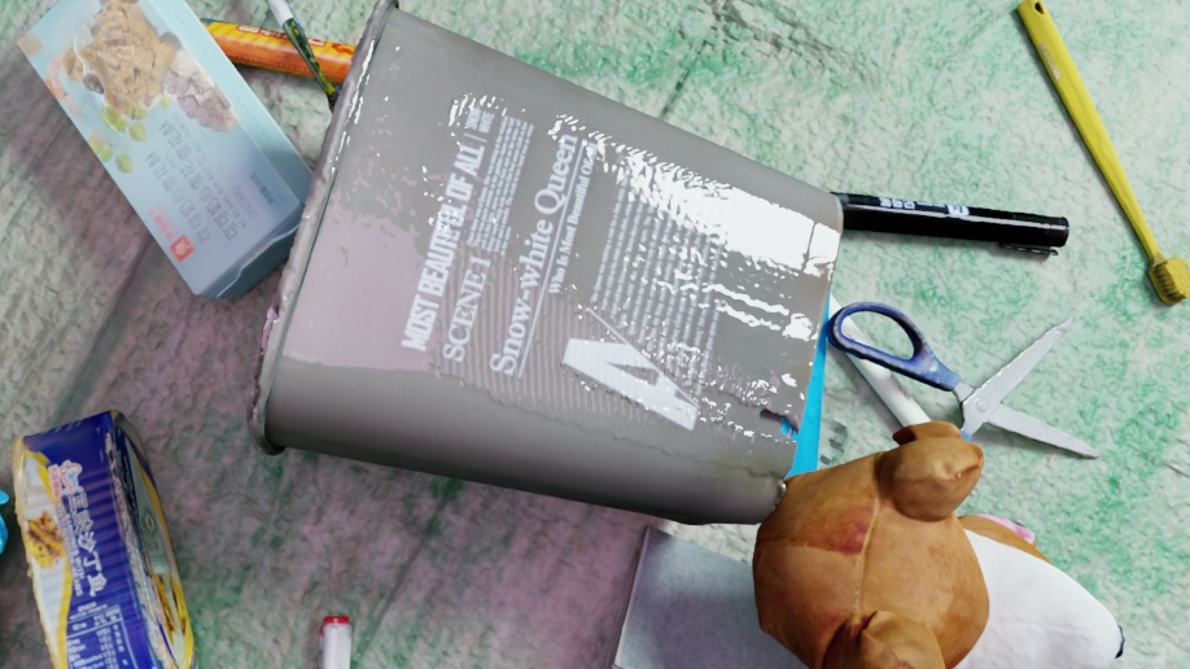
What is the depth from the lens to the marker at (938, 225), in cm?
64.9
